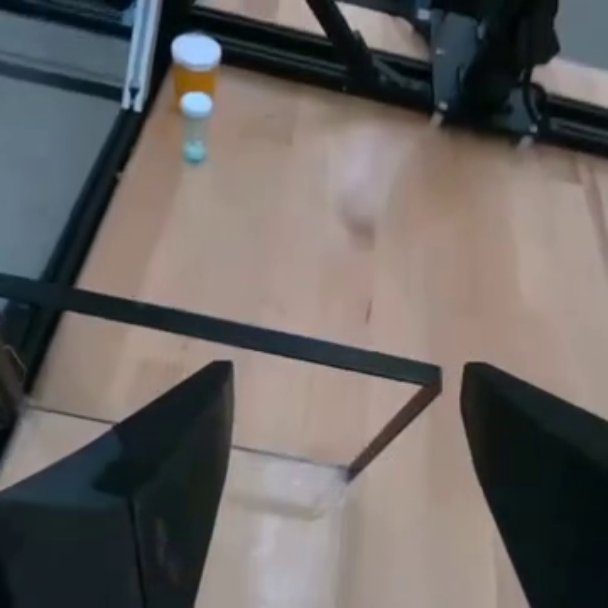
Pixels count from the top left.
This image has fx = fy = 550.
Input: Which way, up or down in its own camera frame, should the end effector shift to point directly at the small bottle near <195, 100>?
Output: up
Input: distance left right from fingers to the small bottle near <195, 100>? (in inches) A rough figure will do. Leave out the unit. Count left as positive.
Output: 4
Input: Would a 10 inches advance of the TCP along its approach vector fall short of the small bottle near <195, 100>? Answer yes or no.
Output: Yes
